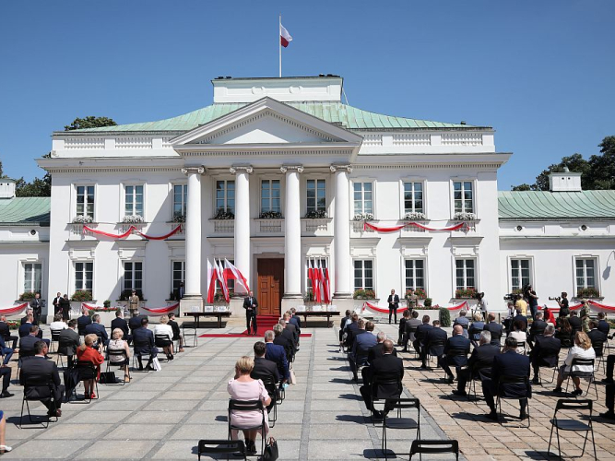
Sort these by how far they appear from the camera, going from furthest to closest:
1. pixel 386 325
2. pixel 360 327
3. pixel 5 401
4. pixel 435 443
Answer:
pixel 386 325 → pixel 360 327 → pixel 5 401 → pixel 435 443

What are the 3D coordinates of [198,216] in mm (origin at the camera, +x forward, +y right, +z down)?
(29691, -5607, -737)

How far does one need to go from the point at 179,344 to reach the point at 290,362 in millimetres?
5310

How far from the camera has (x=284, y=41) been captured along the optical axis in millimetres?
36043

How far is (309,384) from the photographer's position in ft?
45.0

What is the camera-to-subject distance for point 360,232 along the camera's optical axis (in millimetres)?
31803

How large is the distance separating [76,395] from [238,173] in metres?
18.7

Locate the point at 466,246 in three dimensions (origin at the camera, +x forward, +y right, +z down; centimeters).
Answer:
(3173, 866, 88)

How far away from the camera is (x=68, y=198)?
32.4 metres

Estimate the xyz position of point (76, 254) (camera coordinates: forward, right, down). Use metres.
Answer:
(32.01, -12.90, 1.36)

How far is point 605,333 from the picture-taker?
16110mm

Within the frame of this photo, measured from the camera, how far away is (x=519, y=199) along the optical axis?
36.2m

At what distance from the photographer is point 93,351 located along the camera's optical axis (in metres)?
11.9

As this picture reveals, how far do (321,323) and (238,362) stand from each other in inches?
788

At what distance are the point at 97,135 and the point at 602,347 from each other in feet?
90.4

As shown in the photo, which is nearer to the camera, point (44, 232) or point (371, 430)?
point (371, 430)

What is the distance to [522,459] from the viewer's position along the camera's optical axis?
808 centimetres

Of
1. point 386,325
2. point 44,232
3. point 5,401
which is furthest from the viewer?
point 44,232

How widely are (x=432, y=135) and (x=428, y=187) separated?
2961 millimetres

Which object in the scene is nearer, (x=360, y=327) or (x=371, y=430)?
(x=371, y=430)

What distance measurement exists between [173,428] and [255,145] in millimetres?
21087

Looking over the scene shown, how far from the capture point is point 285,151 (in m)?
29.6
